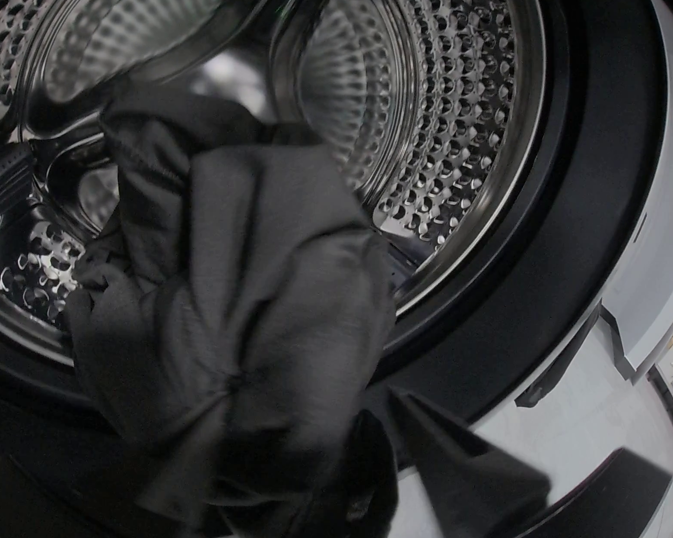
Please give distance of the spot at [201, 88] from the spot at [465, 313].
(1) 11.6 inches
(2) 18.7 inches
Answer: (1)
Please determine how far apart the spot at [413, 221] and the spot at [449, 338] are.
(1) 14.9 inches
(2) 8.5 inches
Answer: (2)
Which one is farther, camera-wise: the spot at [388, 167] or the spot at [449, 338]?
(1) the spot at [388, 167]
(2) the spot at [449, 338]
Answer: (1)
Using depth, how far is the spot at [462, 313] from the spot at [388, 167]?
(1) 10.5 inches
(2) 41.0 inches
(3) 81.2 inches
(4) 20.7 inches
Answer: (1)
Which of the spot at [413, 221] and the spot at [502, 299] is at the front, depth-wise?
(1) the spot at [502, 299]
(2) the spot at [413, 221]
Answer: (1)
